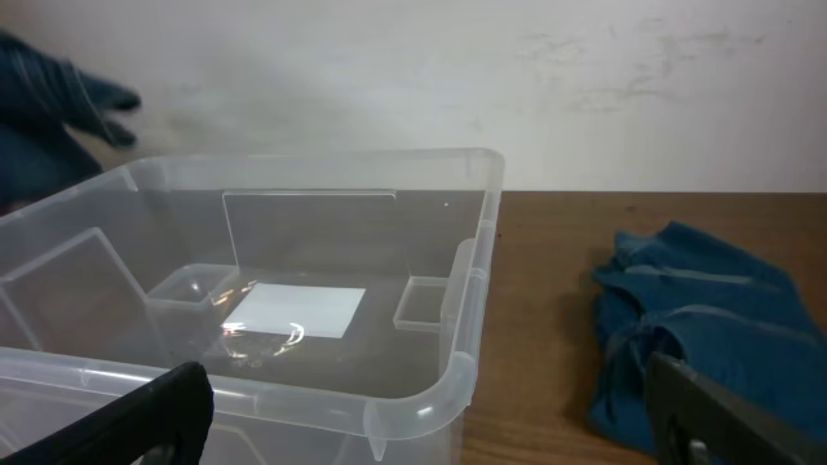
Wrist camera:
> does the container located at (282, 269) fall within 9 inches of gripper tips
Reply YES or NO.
NO
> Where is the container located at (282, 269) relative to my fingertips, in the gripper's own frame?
5.8 inches to the left / 6.5 inches down / 13.4 inches forward
